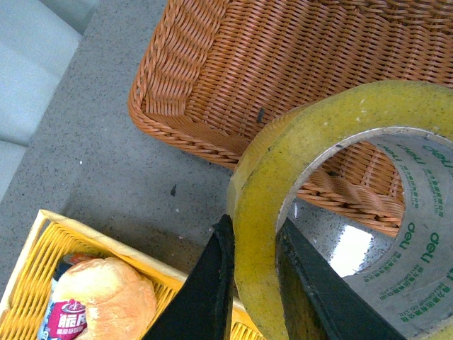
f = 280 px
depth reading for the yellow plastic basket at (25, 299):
28.0 centimetres
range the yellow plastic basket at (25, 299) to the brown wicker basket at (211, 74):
30.3 centimetres
